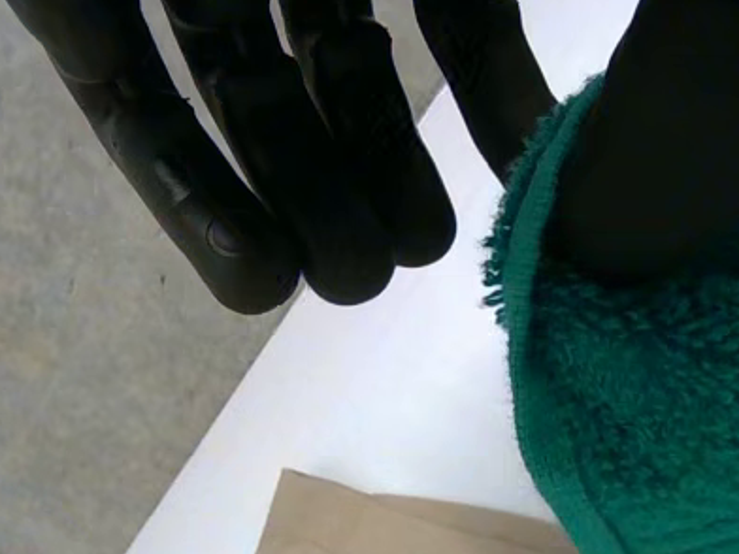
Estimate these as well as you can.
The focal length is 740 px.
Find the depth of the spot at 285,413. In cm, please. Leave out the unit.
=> 51.8
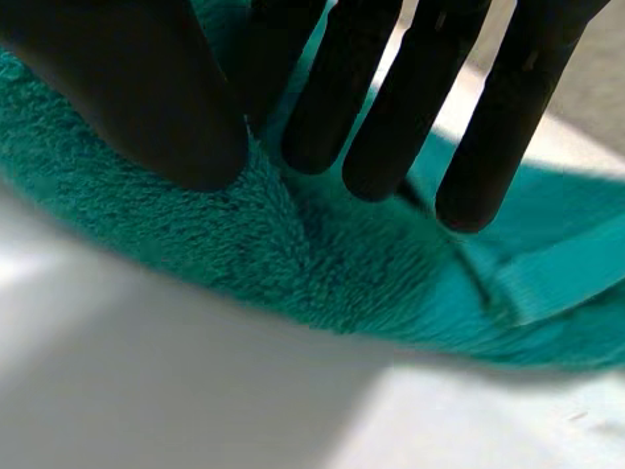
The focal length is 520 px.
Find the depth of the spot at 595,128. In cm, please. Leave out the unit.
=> 60.7
